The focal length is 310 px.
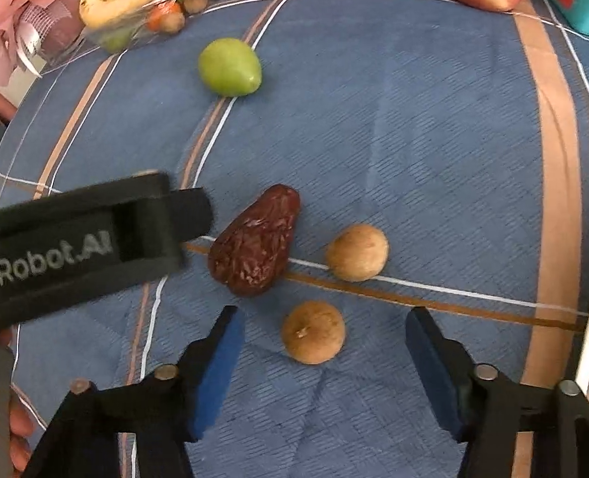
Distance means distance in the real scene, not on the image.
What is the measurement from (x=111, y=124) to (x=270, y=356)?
0.244m

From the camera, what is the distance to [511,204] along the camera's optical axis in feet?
0.397

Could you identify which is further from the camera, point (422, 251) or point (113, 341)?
point (113, 341)

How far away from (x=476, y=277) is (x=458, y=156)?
0.061 metres

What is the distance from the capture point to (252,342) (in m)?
0.143

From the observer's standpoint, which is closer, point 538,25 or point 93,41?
point 538,25

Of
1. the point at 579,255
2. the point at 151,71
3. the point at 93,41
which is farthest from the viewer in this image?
the point at 93,41

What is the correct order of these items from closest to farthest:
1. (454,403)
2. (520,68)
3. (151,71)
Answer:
1. (454,403)
2. (520,68)
3. (151,71)

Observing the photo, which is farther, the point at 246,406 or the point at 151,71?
the point at 151,71

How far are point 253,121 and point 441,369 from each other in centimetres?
16.5

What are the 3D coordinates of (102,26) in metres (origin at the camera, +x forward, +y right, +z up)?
(0.232, -0.221, 0.230)

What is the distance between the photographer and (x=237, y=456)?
5.06 inches

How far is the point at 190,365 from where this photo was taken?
0.079 meters

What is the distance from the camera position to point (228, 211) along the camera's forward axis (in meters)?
0.166

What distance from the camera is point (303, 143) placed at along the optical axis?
0.163m

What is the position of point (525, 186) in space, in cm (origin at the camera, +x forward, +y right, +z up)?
(12.0, 11.3, 2.6)

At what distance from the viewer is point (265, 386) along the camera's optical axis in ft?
0.445

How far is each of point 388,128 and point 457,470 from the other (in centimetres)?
17.6

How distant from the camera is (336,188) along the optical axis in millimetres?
150

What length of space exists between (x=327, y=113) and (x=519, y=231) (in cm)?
11.9

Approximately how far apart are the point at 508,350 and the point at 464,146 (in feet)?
0.335

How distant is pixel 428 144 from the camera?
0.461 ft

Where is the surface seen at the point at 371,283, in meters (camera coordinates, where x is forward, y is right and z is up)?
(0.134, 0.034, -0.020)
